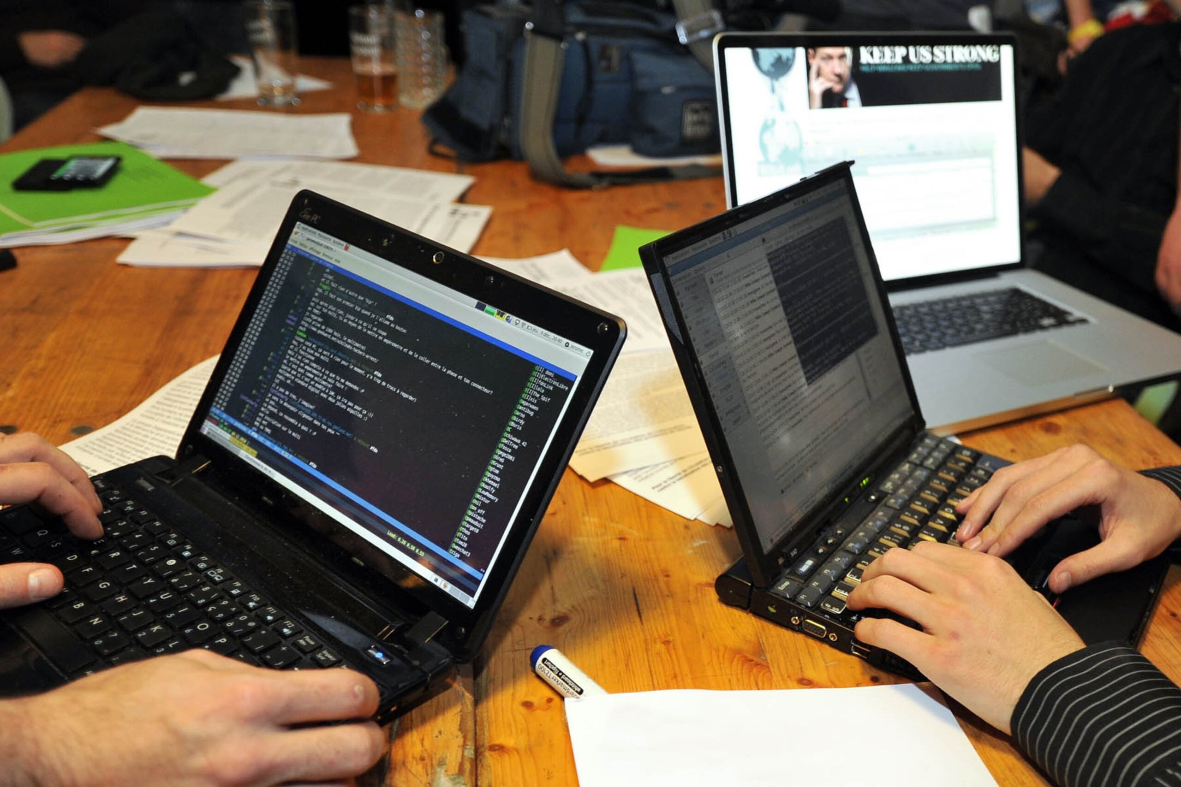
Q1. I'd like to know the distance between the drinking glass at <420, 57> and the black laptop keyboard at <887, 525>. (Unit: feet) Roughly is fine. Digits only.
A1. 3

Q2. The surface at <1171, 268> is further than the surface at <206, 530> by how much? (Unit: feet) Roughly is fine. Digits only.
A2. 2

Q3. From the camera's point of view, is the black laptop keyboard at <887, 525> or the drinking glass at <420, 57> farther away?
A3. drinking glass

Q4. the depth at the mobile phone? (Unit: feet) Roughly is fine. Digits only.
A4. 5

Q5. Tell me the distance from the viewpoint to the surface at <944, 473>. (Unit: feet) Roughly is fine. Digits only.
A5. 3

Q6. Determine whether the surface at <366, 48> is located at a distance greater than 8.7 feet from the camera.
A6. No

